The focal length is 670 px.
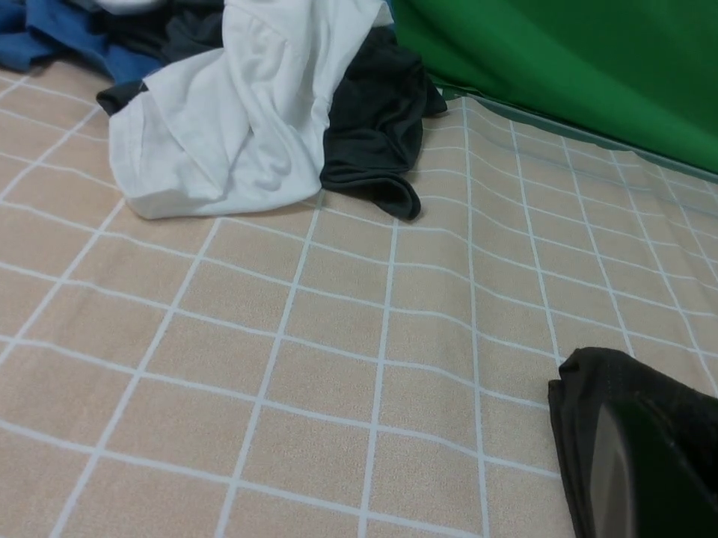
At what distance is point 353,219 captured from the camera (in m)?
0.402

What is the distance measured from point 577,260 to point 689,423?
36.0 centimetres

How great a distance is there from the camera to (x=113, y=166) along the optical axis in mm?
364

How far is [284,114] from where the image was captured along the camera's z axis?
417 millimetres

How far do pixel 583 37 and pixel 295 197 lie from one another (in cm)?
34.4

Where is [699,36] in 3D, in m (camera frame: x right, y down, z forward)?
(0.292, -0.200, 0.567)

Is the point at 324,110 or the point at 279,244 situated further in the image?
the point at 324,110

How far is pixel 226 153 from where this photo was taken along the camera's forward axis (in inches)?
15.76

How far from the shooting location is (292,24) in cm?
43.9

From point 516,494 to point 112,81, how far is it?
1.172 ft

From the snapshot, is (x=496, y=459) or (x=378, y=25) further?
(x=378, y=25)

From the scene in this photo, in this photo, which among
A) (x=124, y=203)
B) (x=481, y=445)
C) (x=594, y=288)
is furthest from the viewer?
(x=594, y=288)

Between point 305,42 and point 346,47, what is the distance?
0.031m

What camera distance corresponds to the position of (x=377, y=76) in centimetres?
48.9

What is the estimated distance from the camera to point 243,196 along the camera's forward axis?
381 millimetres

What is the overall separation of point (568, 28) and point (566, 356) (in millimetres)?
351

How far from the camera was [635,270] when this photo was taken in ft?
1.470

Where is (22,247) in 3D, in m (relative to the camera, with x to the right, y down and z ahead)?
(-0.147, -0.009, 0.308)

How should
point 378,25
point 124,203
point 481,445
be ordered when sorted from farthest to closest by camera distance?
point 378,25 → point 124,203 → point 481,445

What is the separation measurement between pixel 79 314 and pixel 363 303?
0.128 meters

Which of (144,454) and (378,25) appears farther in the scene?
(378,25)

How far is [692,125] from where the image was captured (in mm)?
613

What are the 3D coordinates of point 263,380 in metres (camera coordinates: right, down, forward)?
(-0.039, 0.046, 0.282)
